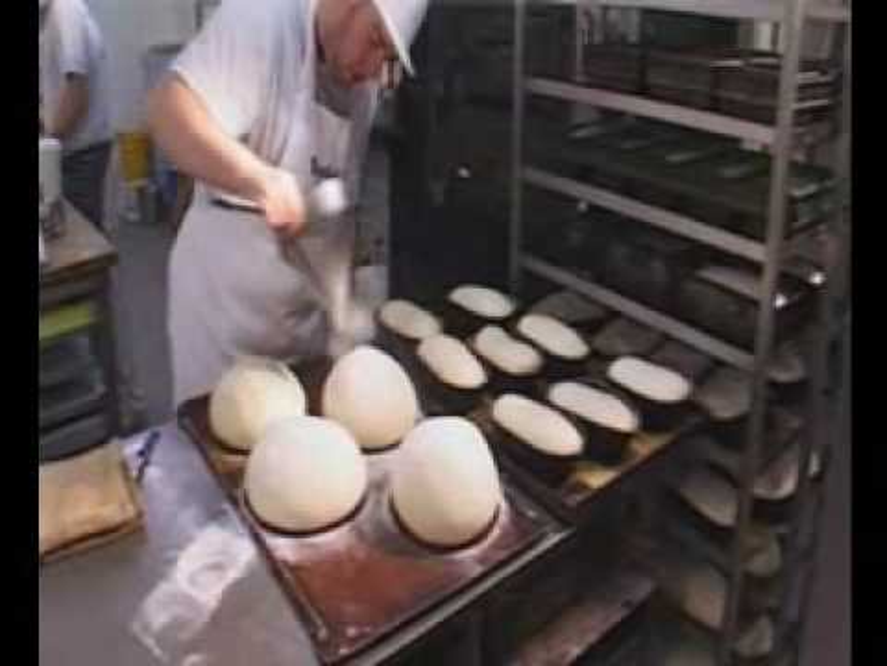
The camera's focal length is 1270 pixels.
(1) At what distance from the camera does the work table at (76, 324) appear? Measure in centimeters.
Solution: 374.0 centimeters.
